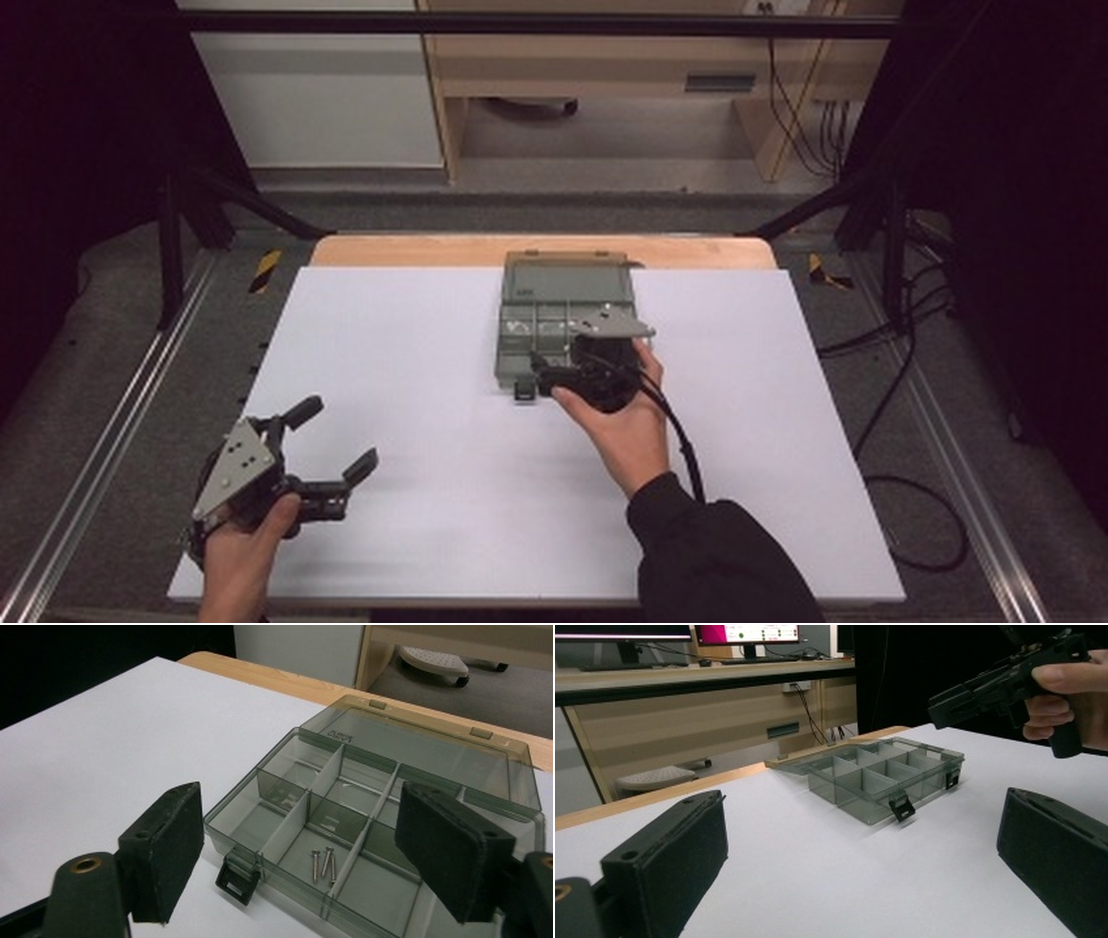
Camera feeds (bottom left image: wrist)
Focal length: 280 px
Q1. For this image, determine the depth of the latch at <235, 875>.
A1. 18.9 cm

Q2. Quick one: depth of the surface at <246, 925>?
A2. 18.5 cm

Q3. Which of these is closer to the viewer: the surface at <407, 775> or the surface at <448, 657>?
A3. the surface at <407, 775>

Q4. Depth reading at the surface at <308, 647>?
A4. 140.2 cm

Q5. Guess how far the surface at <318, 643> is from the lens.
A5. 136.4 cm

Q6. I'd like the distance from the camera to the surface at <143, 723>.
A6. 35.3 cm

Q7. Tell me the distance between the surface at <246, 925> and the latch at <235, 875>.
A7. 3.3 cm

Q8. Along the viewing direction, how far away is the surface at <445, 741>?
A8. 30.5 cm

